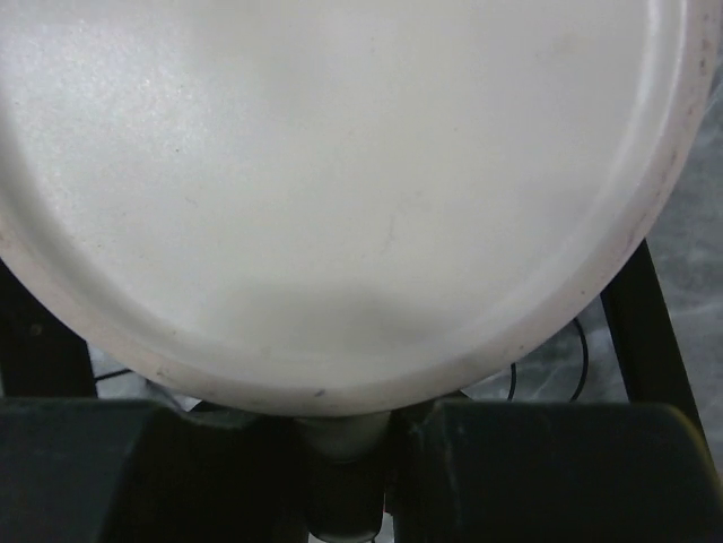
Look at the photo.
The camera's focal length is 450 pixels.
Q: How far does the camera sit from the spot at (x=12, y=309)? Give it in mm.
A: That's 211 mm.
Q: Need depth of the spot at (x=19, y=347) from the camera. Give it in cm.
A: Around 21.1 cm.
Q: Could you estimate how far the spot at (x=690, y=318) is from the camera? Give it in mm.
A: About 224 mm.
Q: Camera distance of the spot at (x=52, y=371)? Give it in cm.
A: 22.0 cm, roughly.
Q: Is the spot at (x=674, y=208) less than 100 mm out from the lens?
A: No.
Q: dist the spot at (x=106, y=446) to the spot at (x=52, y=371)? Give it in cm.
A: Roughly 23.8 cm in a straight line.
